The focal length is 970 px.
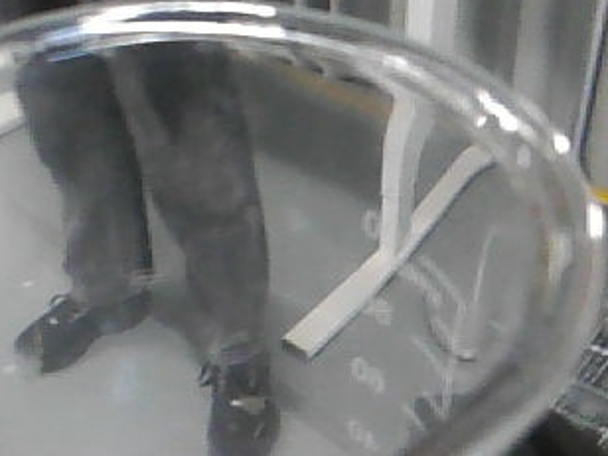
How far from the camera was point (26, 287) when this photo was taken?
1.441 m

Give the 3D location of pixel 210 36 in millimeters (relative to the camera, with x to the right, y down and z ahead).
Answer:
(-11, -23, 118)

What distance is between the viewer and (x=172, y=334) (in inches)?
55.45

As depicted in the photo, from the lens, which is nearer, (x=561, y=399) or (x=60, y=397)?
(x=60, y=397)

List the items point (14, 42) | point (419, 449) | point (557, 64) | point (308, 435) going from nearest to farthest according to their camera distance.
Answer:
point (419, 449), point (14, 42), point (308, 435), point (557, 64)

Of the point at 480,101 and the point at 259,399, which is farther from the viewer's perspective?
the point at 259,399

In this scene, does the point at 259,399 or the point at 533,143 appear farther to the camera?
the point at 259,399

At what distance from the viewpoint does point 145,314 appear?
138.1cm

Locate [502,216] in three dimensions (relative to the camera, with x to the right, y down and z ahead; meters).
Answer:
(0.020, -0.001, 0.102)

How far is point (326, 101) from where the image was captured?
0.391ft

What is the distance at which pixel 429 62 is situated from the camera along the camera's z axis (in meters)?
0.114

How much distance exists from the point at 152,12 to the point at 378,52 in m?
0.028

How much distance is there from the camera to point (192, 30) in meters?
0.118

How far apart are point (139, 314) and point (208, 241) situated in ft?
0.564

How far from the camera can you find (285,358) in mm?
1455

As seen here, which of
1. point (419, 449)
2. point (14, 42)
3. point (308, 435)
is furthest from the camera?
point (308, 435)

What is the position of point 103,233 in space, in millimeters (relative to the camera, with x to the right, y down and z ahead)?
(-279, 9, 1341)

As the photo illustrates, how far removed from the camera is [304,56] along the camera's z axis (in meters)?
0.117

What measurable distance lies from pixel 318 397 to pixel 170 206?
1.252 ft

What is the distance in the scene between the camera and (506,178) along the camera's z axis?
0.342 ft

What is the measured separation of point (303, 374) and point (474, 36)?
90.8cm

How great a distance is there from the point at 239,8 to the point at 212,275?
48.21 inches

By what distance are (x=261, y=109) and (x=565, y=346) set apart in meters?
0.047
